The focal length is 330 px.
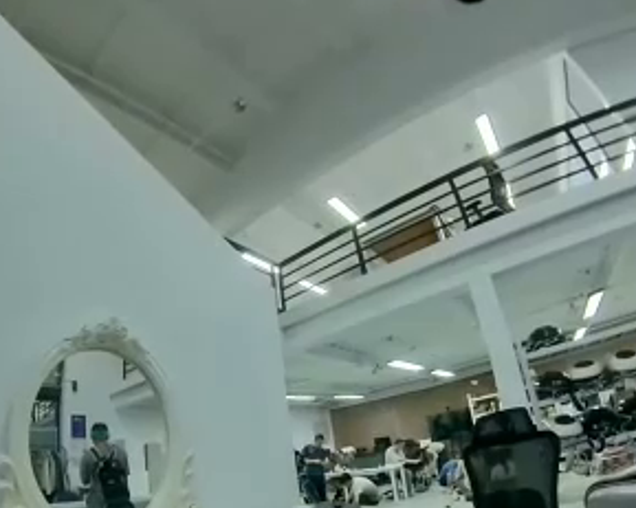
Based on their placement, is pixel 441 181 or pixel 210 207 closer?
pixel 441 181

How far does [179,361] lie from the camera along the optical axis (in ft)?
3.661

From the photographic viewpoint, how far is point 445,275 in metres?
3.014

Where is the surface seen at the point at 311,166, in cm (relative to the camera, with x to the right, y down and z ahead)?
(-9.8, -130.5, 503.9)

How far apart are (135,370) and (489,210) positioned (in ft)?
11.331

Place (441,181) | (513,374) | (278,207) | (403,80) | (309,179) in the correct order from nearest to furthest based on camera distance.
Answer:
(513,374), (441,181), (403,80), (309,179), (278,207)

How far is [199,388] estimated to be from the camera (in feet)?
3.712

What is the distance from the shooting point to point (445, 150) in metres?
5.008

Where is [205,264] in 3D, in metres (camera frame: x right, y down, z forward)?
(-0.507, 0.037, 1.486)

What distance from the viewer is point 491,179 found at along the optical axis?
3494 mm

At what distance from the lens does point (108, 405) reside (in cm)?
85.0

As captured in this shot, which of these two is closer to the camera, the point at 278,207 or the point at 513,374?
the point at 513,374

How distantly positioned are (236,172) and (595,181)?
4.792 metres

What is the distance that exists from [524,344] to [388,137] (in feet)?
11.289

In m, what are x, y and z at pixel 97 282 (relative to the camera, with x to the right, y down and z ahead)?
(-0.728, 0.060, 1.000)

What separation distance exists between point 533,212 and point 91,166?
3.091 meters

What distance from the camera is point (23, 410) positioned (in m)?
0.629

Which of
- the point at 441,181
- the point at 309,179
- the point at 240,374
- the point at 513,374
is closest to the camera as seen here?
the point at 240,374

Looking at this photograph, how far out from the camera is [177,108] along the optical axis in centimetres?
458.9

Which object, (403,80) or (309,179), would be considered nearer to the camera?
(403,80)

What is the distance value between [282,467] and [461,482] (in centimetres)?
448.3

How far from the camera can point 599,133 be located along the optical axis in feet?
9.079

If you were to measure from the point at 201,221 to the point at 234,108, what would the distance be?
148.22 inches
